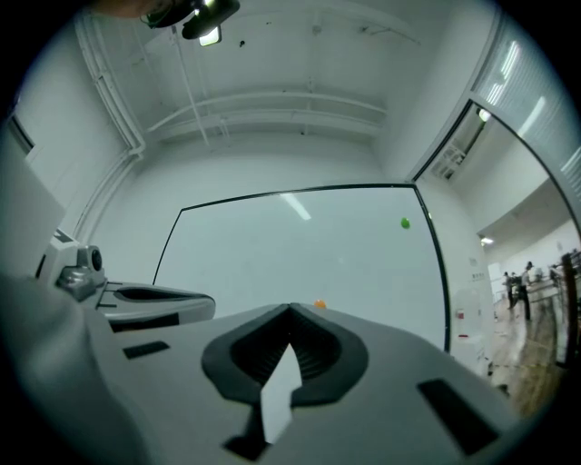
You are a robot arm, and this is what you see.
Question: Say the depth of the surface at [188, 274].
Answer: About 18.4in from the camera.

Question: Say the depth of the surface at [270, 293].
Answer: About 14.5in from the camera.

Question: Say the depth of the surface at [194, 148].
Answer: About 66.0in from the camera.

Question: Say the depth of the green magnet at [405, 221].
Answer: About 14.1in from the camera.

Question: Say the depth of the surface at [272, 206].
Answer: About 20.1in from the camera.

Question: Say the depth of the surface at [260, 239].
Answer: About 18.1in from the camera.

